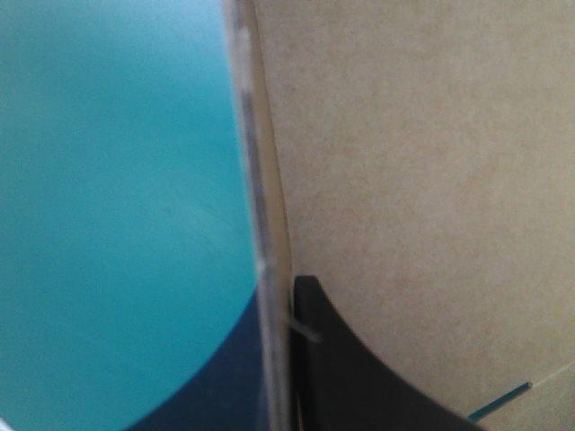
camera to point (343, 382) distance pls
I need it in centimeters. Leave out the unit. 7.0
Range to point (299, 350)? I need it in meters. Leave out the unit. 0.093
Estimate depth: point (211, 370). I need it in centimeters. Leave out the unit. 7.5
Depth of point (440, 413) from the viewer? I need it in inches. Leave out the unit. 2.4
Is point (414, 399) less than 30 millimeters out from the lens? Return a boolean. False
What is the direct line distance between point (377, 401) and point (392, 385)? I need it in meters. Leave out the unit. 0.006
